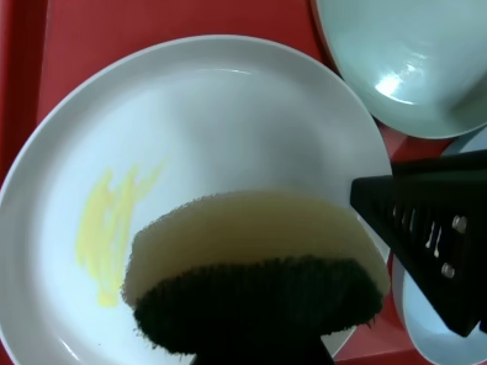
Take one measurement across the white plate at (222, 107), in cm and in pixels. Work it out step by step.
Actual size ~ 16.7 cm
Edges: (8, 352), (306, 57)
Size in the image = sqrt((306 - 8)**2 + (352 - 57)**2) = 419 px
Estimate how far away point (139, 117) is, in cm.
16.4
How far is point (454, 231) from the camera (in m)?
0.16
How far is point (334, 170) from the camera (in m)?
0.20
